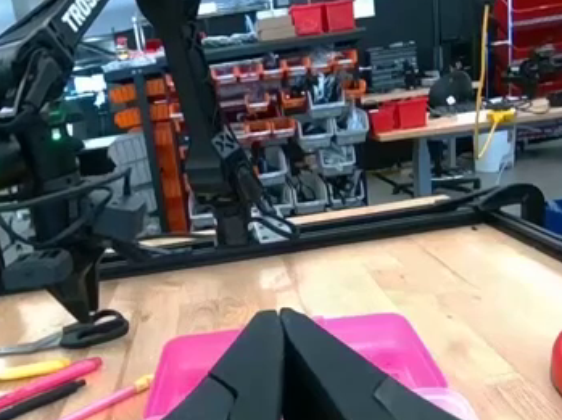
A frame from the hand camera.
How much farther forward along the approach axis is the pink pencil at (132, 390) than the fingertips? In the gripper's forward direction, the gap from the tips to the pink pencil at (132, 390) measures 283mm.
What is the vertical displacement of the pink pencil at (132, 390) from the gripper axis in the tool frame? The tool-frame vertical offset from the gripper line to the pink pencil at (132, 390) comes out to 225mm down.
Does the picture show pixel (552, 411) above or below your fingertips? In the picture, pixel (552, 411) is below the fingertips.
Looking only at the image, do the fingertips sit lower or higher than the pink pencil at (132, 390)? The fingertips are higher in the image.
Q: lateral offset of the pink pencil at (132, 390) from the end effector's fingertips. The sideways correction needed to align the end effector with the pink pencil at (132, 390) is 93mm to the left.
